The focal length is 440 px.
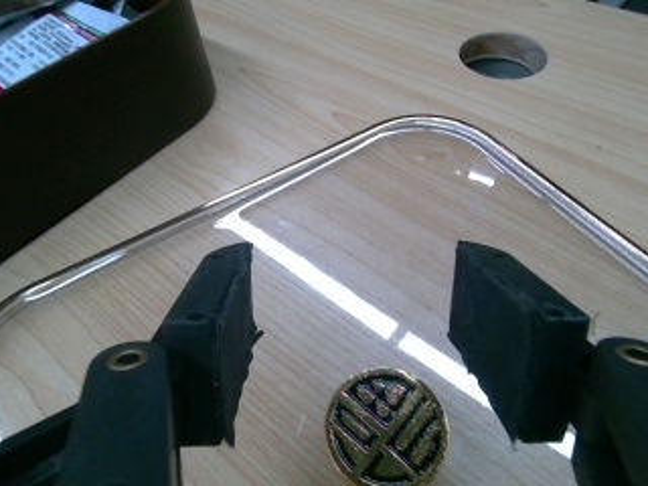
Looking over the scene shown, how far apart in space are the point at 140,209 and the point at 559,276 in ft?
0.61

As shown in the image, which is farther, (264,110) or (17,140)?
(264,110)

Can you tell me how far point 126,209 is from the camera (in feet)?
0.69

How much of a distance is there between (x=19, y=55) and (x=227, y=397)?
0.21 m

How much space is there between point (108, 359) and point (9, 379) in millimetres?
133

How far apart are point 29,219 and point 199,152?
84 mm

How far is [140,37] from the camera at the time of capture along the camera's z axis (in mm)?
193

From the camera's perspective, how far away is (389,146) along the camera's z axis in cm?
22.3

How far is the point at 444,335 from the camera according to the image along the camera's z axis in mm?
162

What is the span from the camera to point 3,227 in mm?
185

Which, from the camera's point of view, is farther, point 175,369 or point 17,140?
point 17,140

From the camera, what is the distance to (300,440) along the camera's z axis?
0.14 meters

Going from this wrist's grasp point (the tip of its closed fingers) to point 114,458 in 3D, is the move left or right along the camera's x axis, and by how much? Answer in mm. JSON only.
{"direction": "left", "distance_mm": 30}

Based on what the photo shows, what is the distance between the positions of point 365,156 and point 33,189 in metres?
0.15

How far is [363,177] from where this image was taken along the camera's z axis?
0.21 metres

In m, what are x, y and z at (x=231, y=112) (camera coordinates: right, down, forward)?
(-0.052, -0.074, 0.247)

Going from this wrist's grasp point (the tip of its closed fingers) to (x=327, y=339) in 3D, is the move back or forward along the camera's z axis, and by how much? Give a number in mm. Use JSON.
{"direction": "forward", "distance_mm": 51}

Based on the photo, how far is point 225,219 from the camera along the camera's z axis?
20.1 cm

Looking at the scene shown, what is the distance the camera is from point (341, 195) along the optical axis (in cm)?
20.5

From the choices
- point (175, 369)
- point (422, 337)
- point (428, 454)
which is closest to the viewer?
point (175, 369)

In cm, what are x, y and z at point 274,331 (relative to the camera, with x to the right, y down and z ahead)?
(-1.9, 3.3, 16.7)

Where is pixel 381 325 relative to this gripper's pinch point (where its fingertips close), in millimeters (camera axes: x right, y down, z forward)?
(15, 24, 53)

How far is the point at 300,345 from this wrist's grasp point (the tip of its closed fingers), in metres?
0.06

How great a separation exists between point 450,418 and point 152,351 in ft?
0.36

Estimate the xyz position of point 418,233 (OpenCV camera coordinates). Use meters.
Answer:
(0.040, -0.004, 0.190)

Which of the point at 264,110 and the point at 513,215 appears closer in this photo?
the point at 513,215

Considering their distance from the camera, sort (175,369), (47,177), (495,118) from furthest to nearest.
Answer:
(495,118) > (47,177) > (175,369)
